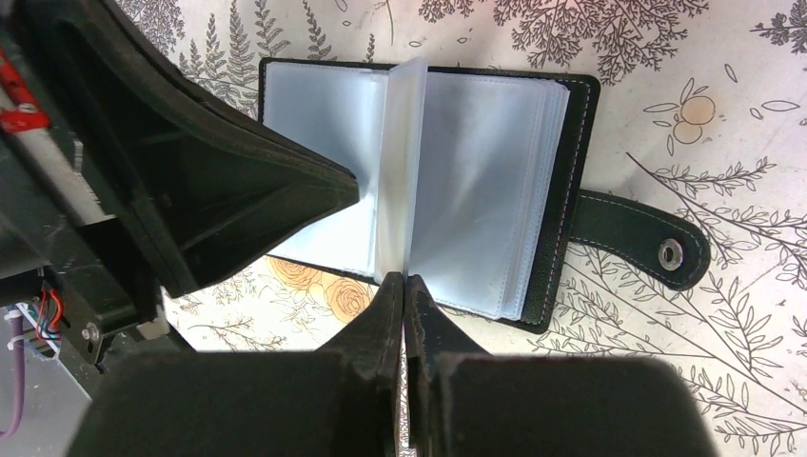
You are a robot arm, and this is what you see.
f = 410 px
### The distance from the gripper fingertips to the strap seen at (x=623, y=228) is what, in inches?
3

